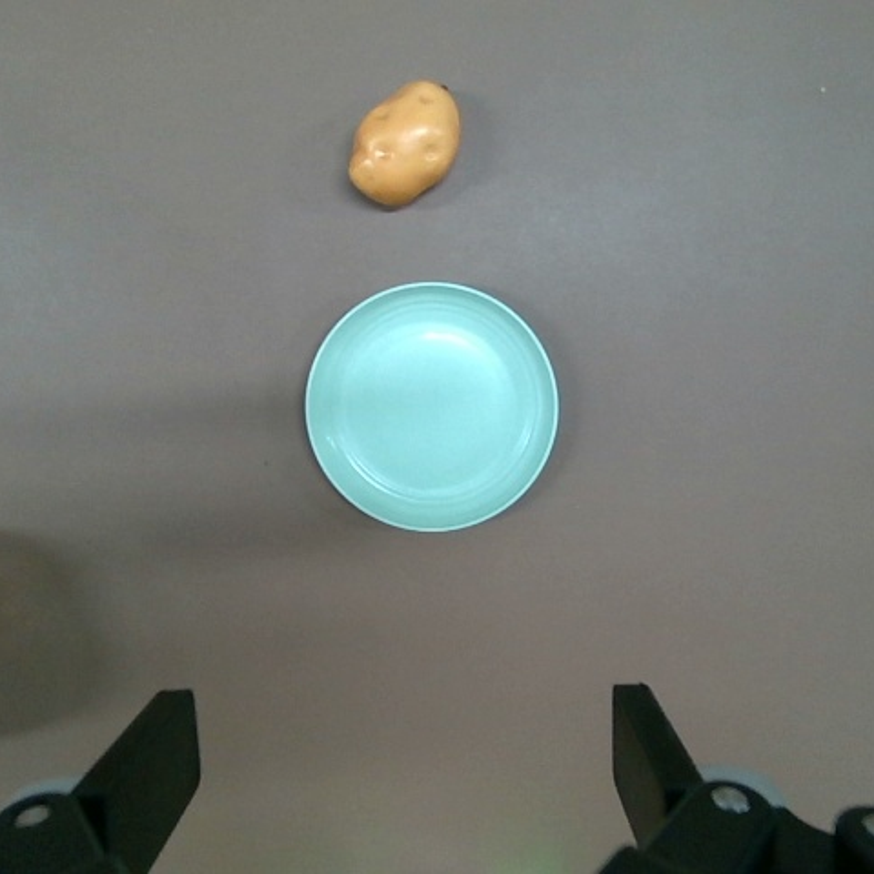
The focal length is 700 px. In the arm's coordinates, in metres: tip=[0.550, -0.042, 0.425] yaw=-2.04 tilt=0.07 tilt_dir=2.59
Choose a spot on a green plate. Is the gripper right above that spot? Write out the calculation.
Green plate: pixel (432, 406)
Where the gripper would land: (449, 401)
Error right in the picture ≈ -0.014 m
Error up in the picture ≈ -0.005 m
Picture right, in the arm's axes = (cos(yaw), sin(yaw)) = (cos(-2.04), sin(-2.04)) = (-0.452, -0.892)
Picture up, in the arm's axes = (-sin(yaw), cos(yaw)) = (0.892, -0.452)
Move = error right × picture right + error up × picture up = -0.014 × (-0.452, -0.892) + (-0.005) × (0.892, -0.452) = (0.002, 0.015) m
New position = tip + move = (0.550, -0.042) + (0.002, 0.015) = (0.552, -0.027) m
Distance to move = √(0.002² + 0.015²) = 0.015 m
Lined up (within 0.02 m)? 0.015 < 0.02, so yes
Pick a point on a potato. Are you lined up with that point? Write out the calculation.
Potato: pixel (406, 144)
Where the gripper would land: (449, 401)
Error right in the picture ≈ -0.026 m
Error up in the picture ≈ 0.189 m
Picture right, in the arm's axes = (cos(yaw), sin(yaw)) = (cos(-2.04), sin(-2.04)) = (-0.452, -0.892)
Picture up, in the arm's axes = (-sin(yaw), cos(yaw)) = (0.892, -0.452)
Move = error right × picture right + error up × picture up = -0.026 × (-0.452, -0.892) + 0.189 × (0.892, -0.452) = (0.180, -0.062) m
New position = tip + move = (0.550, -0.042) + (0.180, -0.062) = (0.730, -0.104) m
Distance to move = √(0.180² + (-0.062)²) = 0.190 m
Lined up (within 0.02 m)? 0.190 ≥ 0.02, so no
